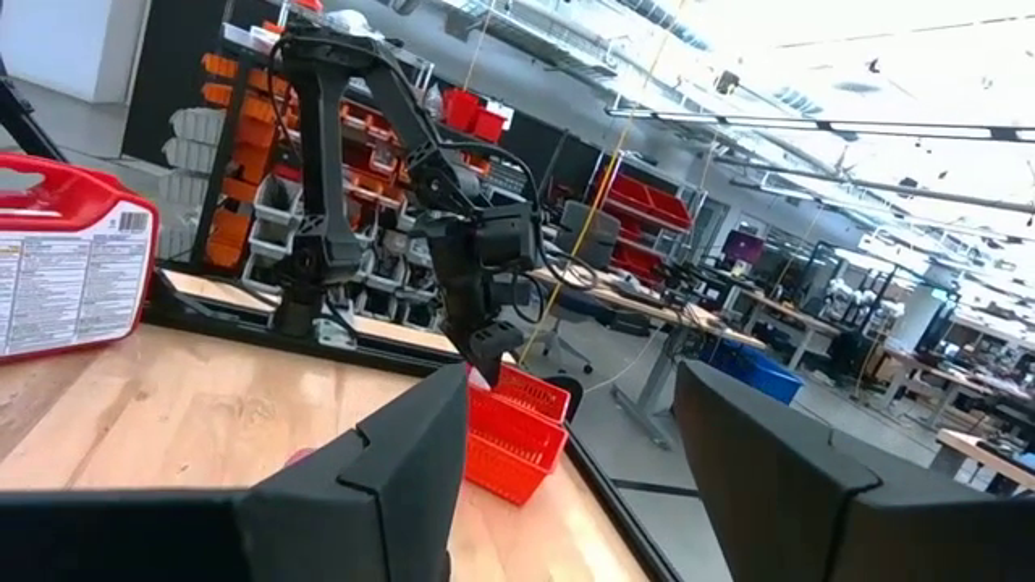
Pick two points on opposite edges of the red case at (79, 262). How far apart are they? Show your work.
Physical size ≈ 17.3 cm
Opposite edges: (79, 167), (79, 346)
Size in pixels = 346 − 167 = 179 px
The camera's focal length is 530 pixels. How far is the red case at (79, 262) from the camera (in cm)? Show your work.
Depth = focal length × physical size / size in pixels = 530 × 17.3 / 179 = 51.2 cm
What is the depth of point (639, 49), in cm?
508.6
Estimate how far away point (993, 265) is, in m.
4.78
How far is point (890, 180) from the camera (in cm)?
516.8
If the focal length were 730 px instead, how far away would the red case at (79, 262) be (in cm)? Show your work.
Depth = focal length × physical size / size in pixels = 730 × 17.3 / 179 = 70.6 cm
